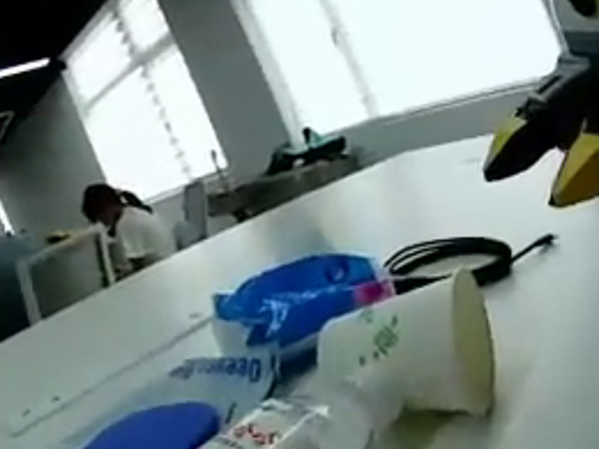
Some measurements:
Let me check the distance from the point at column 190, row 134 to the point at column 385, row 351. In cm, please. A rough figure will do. 369 centimetres
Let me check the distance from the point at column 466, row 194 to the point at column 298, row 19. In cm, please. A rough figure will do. 232 centimetres
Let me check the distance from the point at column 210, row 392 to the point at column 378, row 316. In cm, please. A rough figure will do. 15 centimetres
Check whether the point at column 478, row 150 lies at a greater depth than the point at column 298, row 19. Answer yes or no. no
